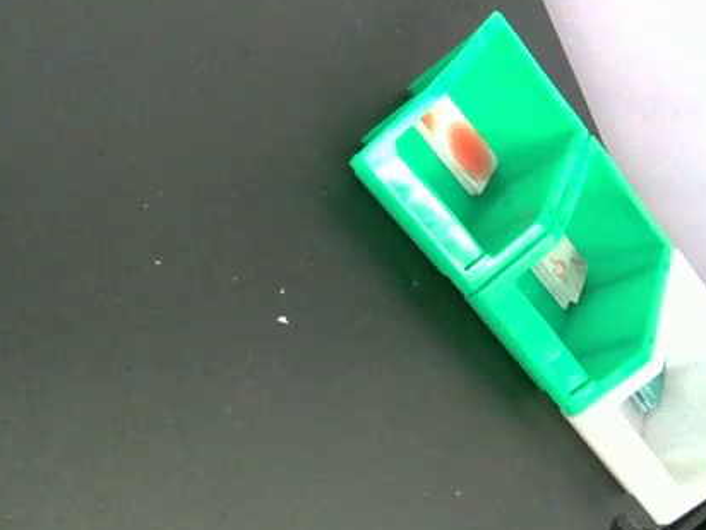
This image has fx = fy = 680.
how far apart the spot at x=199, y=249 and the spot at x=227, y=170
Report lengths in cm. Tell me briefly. ~5.9 cm
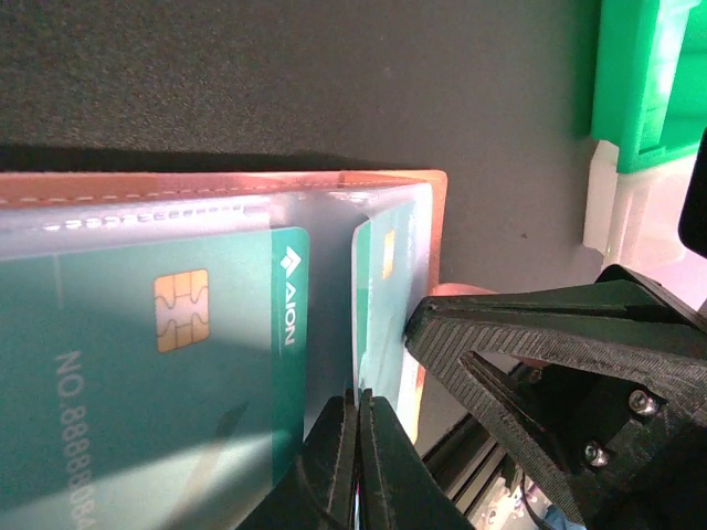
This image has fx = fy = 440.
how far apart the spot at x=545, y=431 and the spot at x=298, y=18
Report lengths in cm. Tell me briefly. ~12.9 cm
